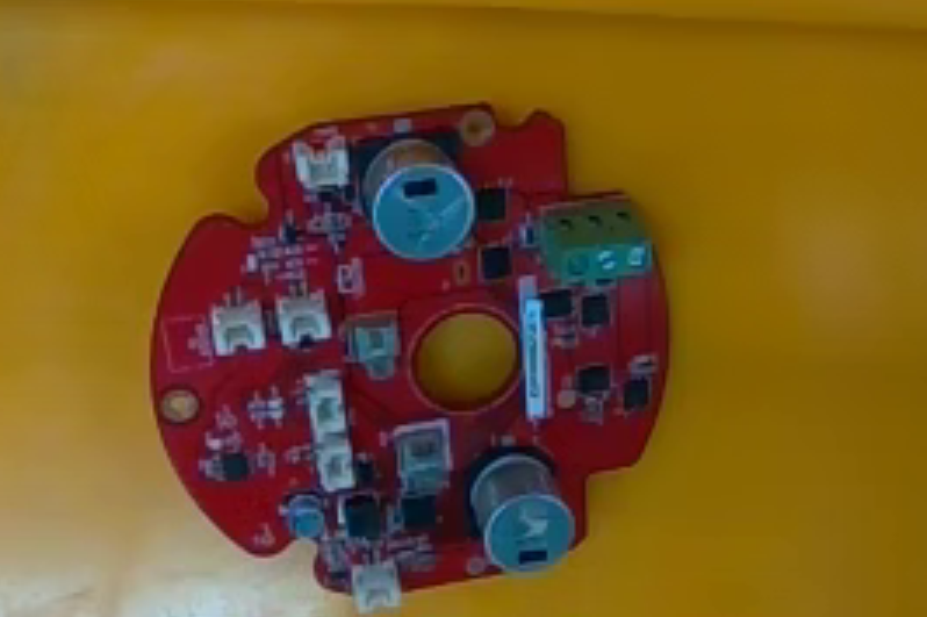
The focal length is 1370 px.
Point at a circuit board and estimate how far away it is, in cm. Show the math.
Location: (290, 374)
Edge pixels: (159, 415), (663, 289)
Span in pixels = sqrt((663 - 159)**2 + (415 - 289)**2) = 520 px
Real span ~ 9.1 cm
Depth = focal length * real span / span in pixels = 1370 * 9.1 / 520 = 24.0 cm
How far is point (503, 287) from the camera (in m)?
0.24
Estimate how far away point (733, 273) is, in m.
0.25
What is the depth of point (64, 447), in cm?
25.4
